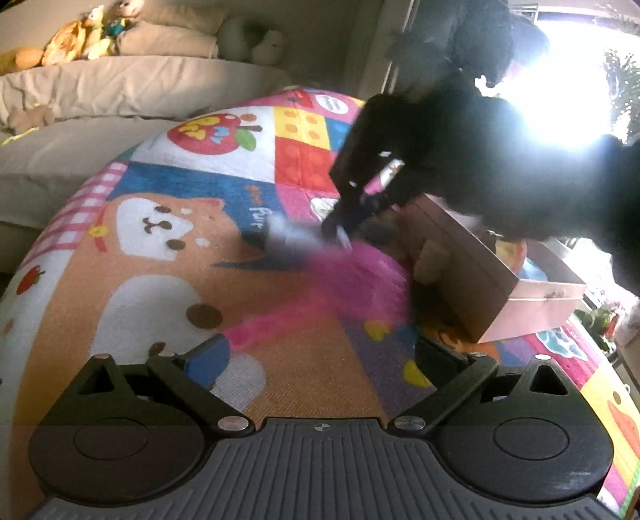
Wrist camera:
I need to know if the small brown plush at (430,260) is closer than 59 cm to the camera. Write 1 for yes and 0 for no. -> 1
I need to know if the cardboard box at (480,276) is closer than 46 cm to the camera. Write 1 for yes and 0 for no. -> 1
I need to know if pixel (264,24) is closer than 60 cm to the camera. Write 1 for yes and 0 for no. -> 0
I need to know if the beige sofa at (100,132) is closer than 41 cm to the camera. Write 1 for yes and 0 for no. -> 0
I need to know if pixel (358,59) is closer than 40 cm to the camera. Write 1 for yes and 0 for no. -> 0
I need to know if pixel (77,329) is closer than 5.7 cm to the camera. Write 1 for yes and 0 for no. -> 0
How distant is the beige sofa at (100,132) from the cardboard box at (480,276)? I need it in centimetres. -> Roughly 106.1 cm
Could you estimate how far pixel (554,332) is from the camera? I need it in centimetres. -> Roughly 27.7 cm
